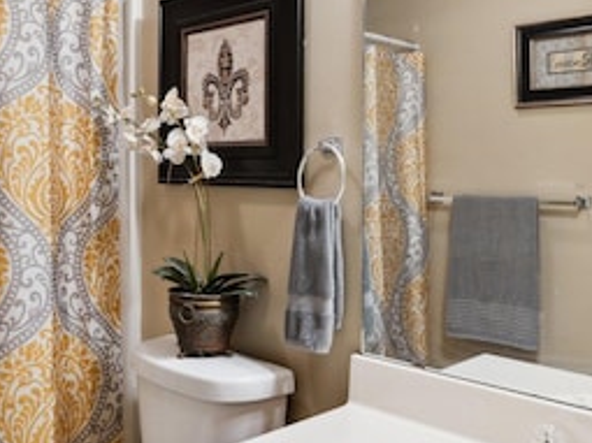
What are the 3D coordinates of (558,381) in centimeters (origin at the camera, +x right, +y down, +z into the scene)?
(43, 26, 111)

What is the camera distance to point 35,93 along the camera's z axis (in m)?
1.59

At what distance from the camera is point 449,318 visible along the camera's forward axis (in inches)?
48.8

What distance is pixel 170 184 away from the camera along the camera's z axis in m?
1.76

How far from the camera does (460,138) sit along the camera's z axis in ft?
3.96

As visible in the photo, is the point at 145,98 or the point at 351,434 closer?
the point at 351,434

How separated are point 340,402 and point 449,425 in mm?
277

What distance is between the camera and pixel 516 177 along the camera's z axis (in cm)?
115

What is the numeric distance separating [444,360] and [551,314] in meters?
0.22

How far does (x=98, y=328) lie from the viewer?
1.79m

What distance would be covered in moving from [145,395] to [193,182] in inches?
21.3

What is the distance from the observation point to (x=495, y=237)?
1180 mm

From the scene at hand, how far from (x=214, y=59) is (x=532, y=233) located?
877mm

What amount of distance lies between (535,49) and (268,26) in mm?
609

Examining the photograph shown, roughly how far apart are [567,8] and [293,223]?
0.69 m

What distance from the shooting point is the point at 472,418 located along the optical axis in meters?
1.17

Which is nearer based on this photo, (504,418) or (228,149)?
(504,418)

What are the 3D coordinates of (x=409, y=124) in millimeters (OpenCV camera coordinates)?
(217, -194, 1273)

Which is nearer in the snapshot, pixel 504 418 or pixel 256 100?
pixel 504 418

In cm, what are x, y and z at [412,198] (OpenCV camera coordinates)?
(22, -5, 128)

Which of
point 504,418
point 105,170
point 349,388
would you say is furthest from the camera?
point 105,170

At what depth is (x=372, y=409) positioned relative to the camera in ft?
4.27

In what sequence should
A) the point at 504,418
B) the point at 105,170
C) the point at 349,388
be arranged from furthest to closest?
the point at 105,170, the point at 349,388, the point at 504,418
